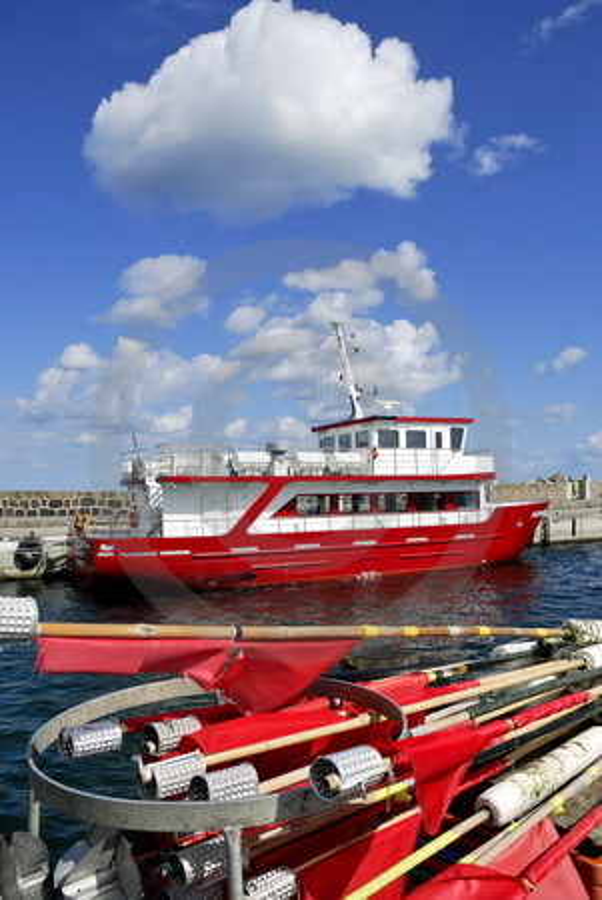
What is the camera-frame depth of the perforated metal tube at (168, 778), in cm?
428.9
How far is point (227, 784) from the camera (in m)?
4.03
